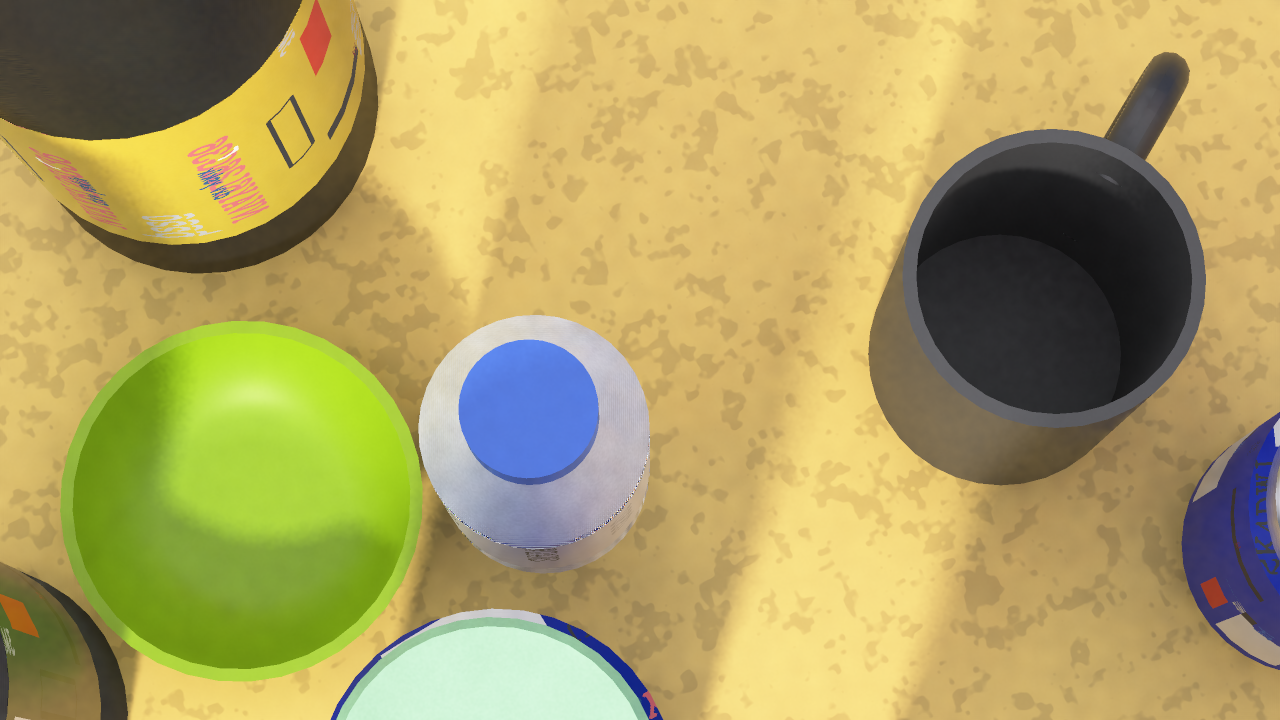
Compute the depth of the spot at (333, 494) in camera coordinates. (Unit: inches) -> 31.6 in.
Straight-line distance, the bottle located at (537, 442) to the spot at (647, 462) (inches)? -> 2.2 in.
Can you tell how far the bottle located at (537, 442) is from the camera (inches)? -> 27.4 in.
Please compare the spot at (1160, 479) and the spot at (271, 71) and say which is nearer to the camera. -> The spot at (271, 71).
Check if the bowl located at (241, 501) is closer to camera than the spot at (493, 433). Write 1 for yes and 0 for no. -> 0
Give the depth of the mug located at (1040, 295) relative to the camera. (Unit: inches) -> 31.8 in.
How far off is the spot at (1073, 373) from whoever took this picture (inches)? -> 31.7 in.
